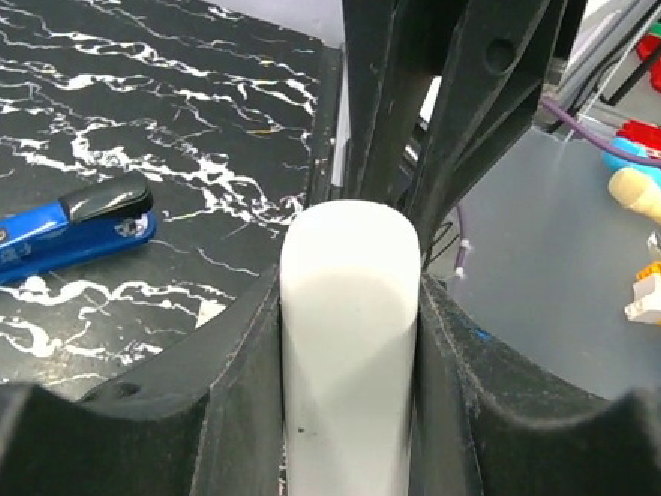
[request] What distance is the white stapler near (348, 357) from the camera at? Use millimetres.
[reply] about 119 mm
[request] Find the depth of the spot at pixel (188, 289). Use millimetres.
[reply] about 495 mm
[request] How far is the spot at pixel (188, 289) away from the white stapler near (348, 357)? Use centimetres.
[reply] about 39.5 cm
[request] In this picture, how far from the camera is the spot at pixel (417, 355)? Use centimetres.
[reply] about 12.9 cm
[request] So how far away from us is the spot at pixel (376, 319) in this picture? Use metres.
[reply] about 0.115 m
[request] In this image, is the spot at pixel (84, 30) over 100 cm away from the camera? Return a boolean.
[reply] false
